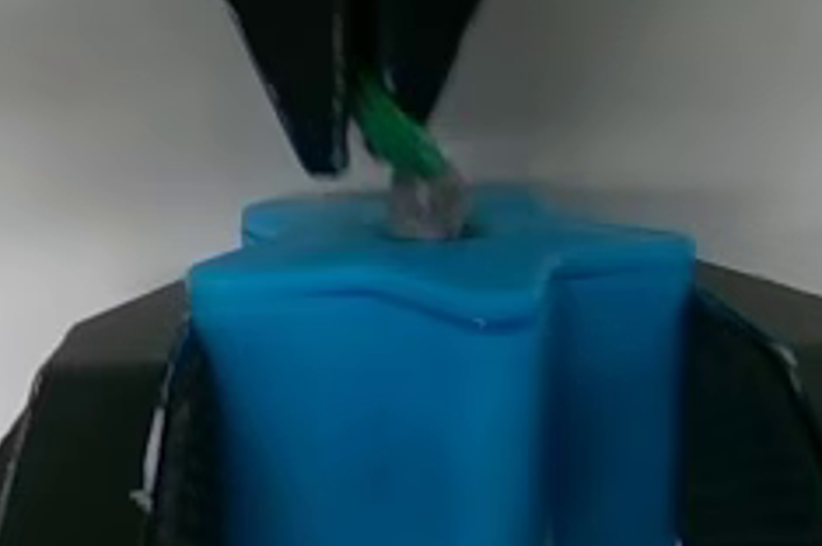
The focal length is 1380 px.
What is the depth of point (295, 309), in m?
0.081
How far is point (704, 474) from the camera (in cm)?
8.3
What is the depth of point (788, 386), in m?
0.072
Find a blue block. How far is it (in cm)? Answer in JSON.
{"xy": [435, 453], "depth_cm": 7.9}
